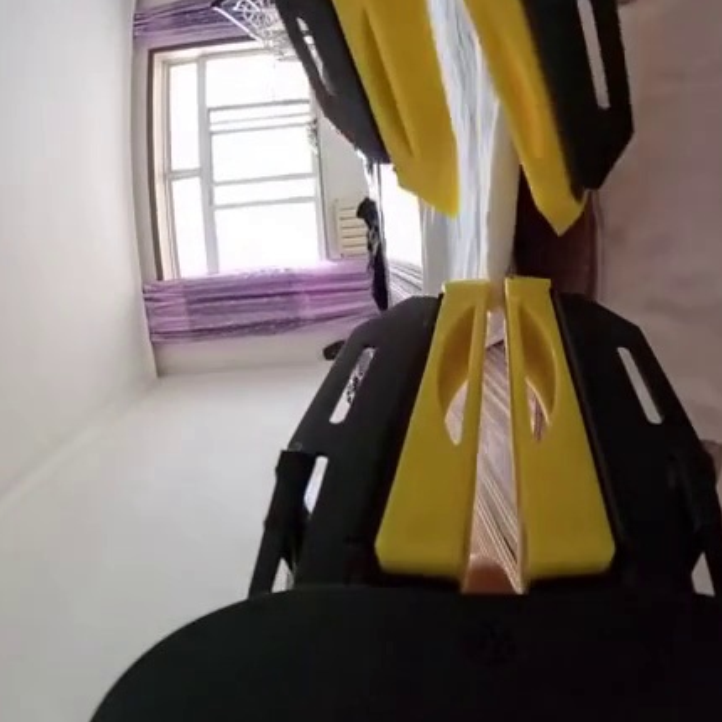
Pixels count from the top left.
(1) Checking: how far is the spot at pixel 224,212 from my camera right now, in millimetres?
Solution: 5703
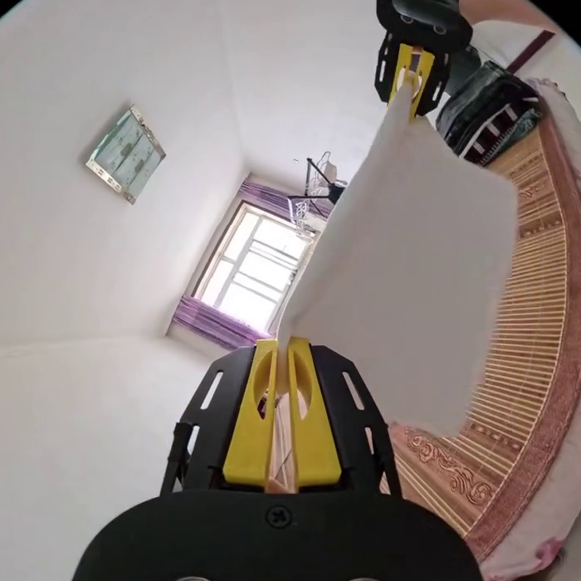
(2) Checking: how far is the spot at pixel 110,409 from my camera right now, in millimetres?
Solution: 1842
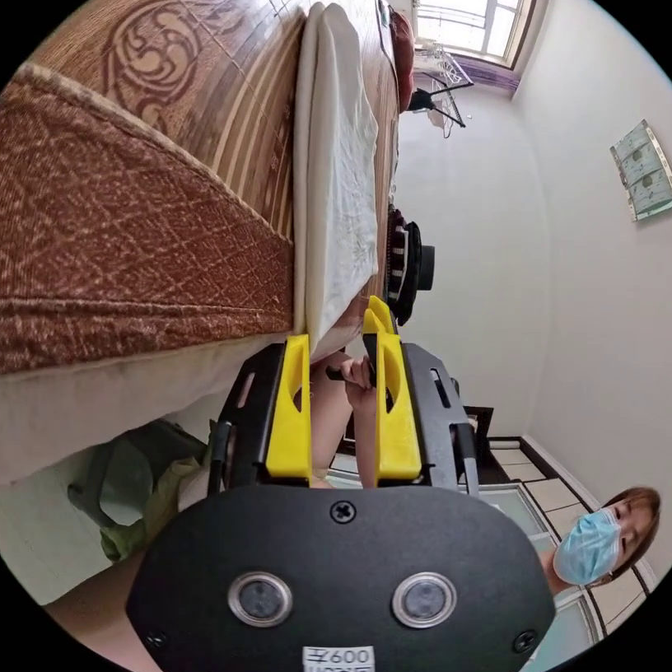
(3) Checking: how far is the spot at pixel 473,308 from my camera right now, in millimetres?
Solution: 3182
